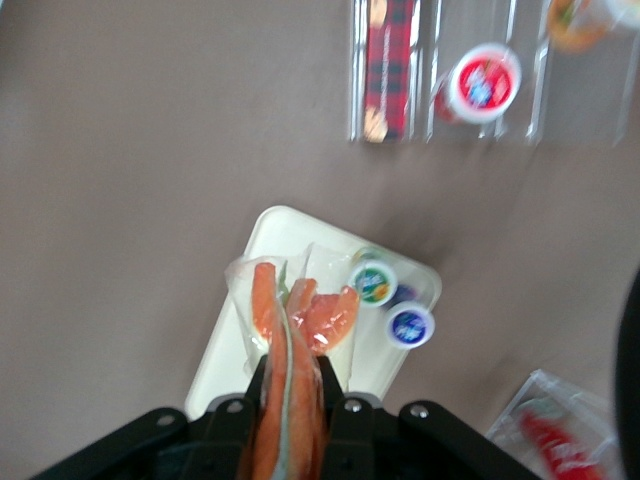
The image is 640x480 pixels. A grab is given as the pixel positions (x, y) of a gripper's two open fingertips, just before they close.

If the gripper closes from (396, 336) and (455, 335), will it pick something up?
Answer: No

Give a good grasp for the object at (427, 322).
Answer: [[376, 324], [436, 308]]

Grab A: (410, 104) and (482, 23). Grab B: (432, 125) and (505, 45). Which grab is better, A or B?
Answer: B

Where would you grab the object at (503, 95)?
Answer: [[457, 46], [487, 131]]

